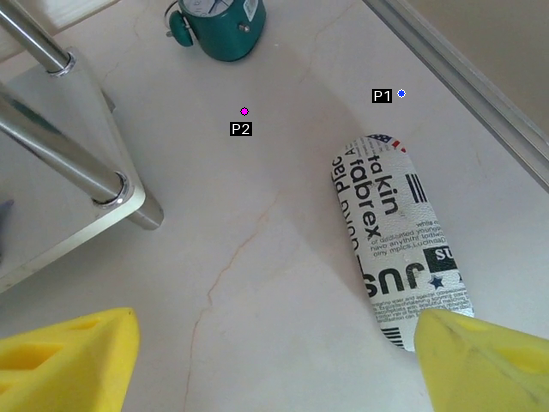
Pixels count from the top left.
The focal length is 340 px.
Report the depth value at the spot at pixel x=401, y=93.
Approx. 31.1 centimeters
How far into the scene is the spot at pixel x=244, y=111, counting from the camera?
Approx. 33.8 centimeters
